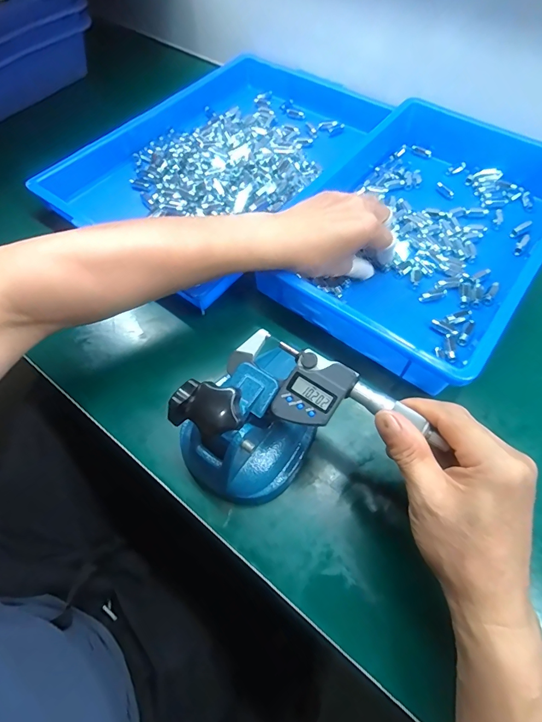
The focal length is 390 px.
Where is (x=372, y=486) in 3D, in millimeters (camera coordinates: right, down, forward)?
(87, 109, 338)

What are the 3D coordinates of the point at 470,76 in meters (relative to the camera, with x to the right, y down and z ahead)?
(0.255, -0.364, 0.494)

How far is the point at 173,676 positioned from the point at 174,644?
2.8 cm

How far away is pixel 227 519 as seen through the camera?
12.67 inches

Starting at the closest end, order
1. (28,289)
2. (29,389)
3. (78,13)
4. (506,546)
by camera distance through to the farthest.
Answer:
(506,546), (28,289), (29,389), (78,13)

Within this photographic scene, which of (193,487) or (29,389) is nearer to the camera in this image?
(193,487)

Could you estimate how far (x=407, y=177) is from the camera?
51.6 centimetres

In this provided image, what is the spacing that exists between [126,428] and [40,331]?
0.12 meters

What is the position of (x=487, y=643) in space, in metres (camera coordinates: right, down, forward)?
(0.118, 0.154, 0.215)

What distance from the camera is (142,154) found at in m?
0.55

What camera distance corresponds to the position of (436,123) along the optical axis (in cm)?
51.9

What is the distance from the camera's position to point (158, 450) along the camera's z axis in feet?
1.17

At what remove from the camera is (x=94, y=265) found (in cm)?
29.1

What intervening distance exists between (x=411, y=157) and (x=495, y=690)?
0.57m

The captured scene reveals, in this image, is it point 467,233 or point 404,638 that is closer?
point 404,638

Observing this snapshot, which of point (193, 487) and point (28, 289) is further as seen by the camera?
point (193, 487)

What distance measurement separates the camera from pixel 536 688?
20.7 centimetres

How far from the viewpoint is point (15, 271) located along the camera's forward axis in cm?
27.8

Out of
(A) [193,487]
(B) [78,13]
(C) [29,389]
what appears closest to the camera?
(A) [193,487]

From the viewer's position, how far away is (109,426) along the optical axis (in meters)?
0.37

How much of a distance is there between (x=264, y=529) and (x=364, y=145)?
439 mm

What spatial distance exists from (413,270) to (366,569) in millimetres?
308

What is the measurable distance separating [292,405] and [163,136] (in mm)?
494
